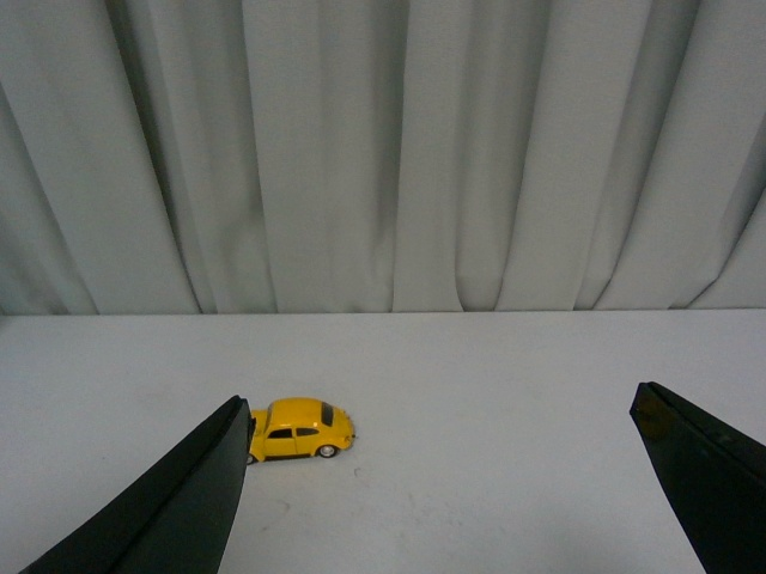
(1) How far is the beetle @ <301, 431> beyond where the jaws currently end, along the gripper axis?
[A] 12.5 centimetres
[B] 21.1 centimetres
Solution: B
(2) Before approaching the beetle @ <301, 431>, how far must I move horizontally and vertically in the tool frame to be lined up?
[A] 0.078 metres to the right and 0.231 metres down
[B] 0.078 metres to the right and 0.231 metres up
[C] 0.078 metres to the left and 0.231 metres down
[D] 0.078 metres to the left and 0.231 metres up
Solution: C
